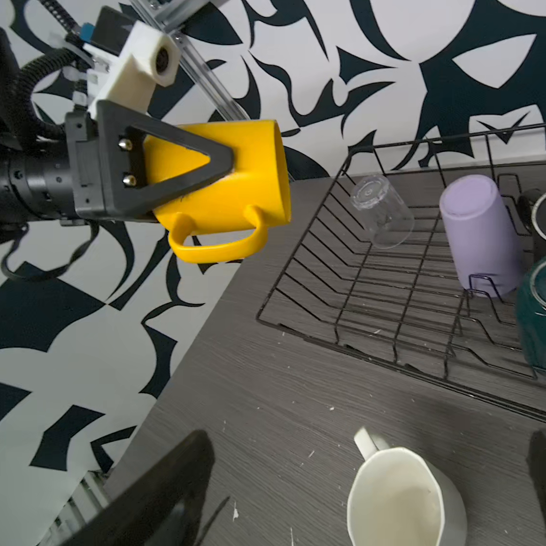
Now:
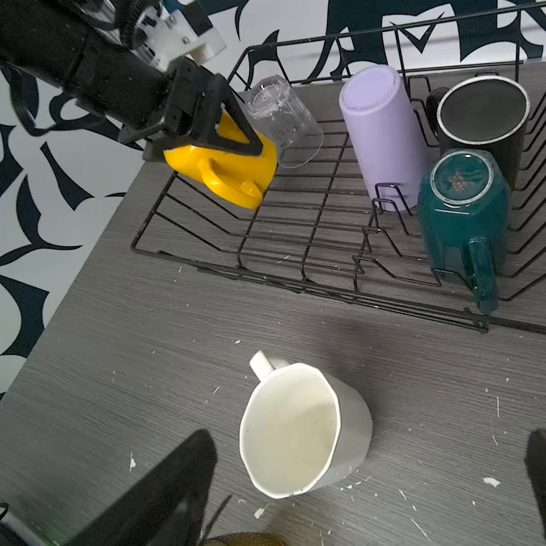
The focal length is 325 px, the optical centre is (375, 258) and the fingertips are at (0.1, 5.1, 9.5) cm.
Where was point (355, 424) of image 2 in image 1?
[454, 519]
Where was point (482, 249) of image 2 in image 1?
out of view
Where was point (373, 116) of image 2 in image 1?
[471, 221]
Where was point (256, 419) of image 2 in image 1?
[361, 497]
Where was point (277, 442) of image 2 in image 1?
[376, 523]
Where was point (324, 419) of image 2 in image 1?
[416, 504]
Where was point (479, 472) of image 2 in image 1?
out of view
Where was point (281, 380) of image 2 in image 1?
[384, 460]
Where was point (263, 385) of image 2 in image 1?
[368, 463]
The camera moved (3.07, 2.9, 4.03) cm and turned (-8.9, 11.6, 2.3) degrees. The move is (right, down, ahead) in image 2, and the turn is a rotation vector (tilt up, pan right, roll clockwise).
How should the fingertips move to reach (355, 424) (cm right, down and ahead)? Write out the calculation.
Same point in image 1: (454, 519)
Lens distortion: small
With the camera's turn undone = (454, 519) rotated by (8.9, -11.6, -2.3) degrees = (390, 437)
Parallax in x = 390 - 355 = 35 px
Pixels from centre = 390 - 375 = 15 px
Depth = (focal length · move right - pixels from centre · move ahead) / parallax = (325 · 3.07 - 15 · 4.03) / 35 = (997.75 - 60.45) / 35 = 937.3 / 35 = 26.8 cm
Right of the camera ≈ -1.6 cm
Down from the camera ≈ 12.7 cm
From the fingertips = (right, down, depth) - fingertips = (-1.6, 12.7, 26.8) - (0.1, 5.1, 9.5) = (-1.7, 7.6, 17.3) cm
Between the fingers? no
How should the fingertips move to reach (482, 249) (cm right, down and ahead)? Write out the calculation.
Same point in image 1: out of view, so can't triangulate
Depth ≈ 25.1 cm
Right of the camera = (x - centre x) · depth / focal length = (482 - 375) · 25.1 / 325 = 8.3 cm
Down from the camera = (y - centre y) · depth / focal length = (249 - 258) · 25.1 / 325 = -0.7 cm
From the fingertips = (right, down, depth) - fingertips = (8.3, -0.7, 25.1) - (0.1, 5.1, 9.5) = (8.2, -5.8, 15.6) cm
Between the fingers? no
